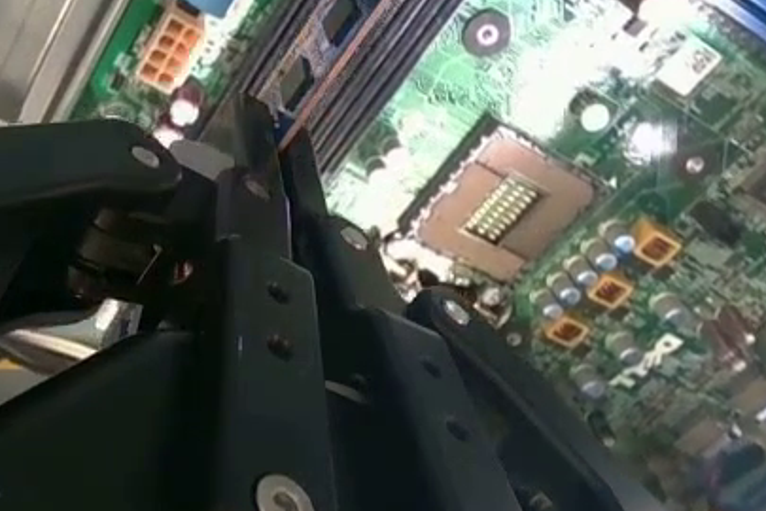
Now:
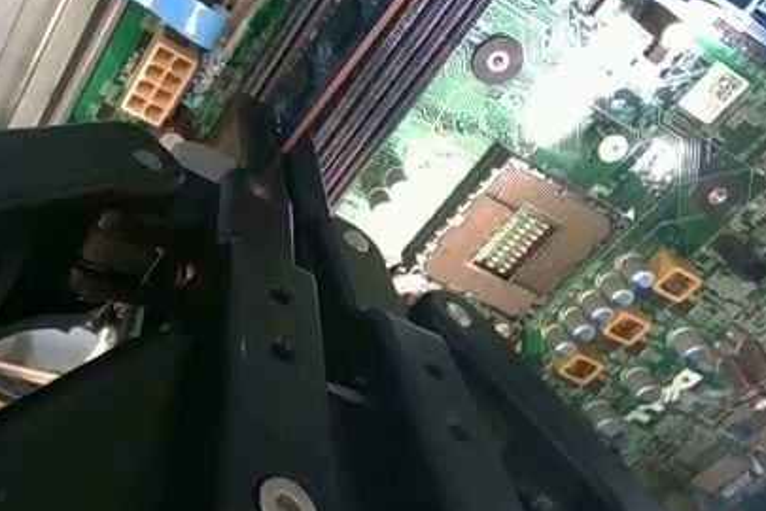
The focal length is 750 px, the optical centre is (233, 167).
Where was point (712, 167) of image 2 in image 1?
[688, 137]
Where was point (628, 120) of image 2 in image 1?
[610, 91]
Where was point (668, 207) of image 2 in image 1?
[648, 175]
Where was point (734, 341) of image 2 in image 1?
[713, 307]
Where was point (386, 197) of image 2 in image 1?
[382, 165]
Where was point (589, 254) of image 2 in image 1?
[574, 220]
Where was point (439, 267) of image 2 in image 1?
[433, 233]
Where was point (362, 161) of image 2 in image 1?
[359, 131]
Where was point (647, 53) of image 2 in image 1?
[627, 28]
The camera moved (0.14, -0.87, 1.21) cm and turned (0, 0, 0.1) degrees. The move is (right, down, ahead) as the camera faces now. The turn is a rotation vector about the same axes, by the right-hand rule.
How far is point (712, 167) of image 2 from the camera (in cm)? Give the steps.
Match in image 1: (688, 137)
Lens distortion: small
With the camera's turn undone = (688, 137) rotated by (0, 0, -0.1) degrees = (688, 136)
Shift in y = 136 − 167 = -31 px
Pixels from centre = 136 − 167 = -31 px
Depth = (focal length × move down − pixels from centre × move ahead) / shift = (750 × (-0.87) − (-31) × 1.21) / (-31) = (-652.5 − (-37.51)) / (-31) = -614.99 / (-31) = 19.8 cm
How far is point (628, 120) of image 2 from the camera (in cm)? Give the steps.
Match in image 1: (610, 91)
Lens distortion: small
With the camera's turn undone = (610, 91) rotated by (0, 0, -0.1) degrees = (610, 90)
Shift in y = 90 − 120 = -30 px
Pixels from centre = 90 − 167 = -77 px
Depth = (focal length × move down − pixels from centre × move ahead) / shift = (750 × (-0.87) − (-77) × 1.21) / (-30) = (-652.5 − (-93.17)) / (-30) = -559.33 / (-30) = 18.6 cm
